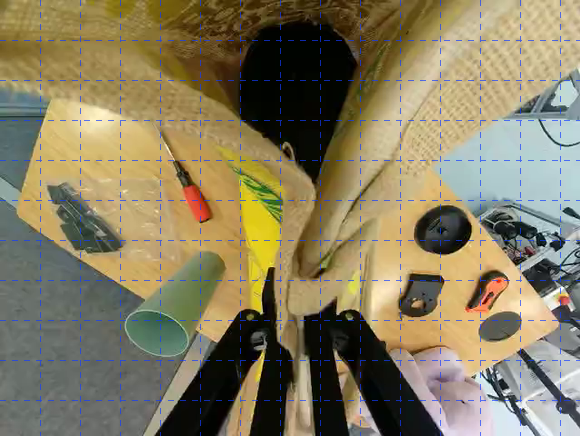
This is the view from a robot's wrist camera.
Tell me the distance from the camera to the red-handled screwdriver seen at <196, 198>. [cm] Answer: About 38.0 centimeters
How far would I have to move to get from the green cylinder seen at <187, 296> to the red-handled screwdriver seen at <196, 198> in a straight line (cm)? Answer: About 16.5 centimeters
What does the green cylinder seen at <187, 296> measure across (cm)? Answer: About 7.8 centimeters
